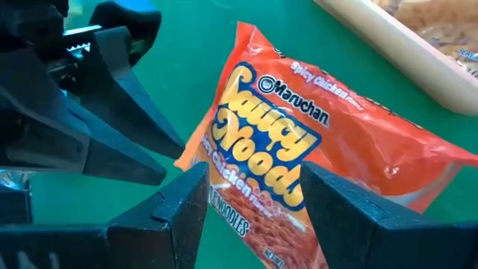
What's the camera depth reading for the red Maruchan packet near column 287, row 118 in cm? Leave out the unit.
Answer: 13.8
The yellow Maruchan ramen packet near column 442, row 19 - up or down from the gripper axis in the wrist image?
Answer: up
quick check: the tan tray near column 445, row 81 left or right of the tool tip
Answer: right
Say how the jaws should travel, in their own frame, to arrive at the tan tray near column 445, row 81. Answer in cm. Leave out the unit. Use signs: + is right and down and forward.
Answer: [9.8, -3.7, 3.2]
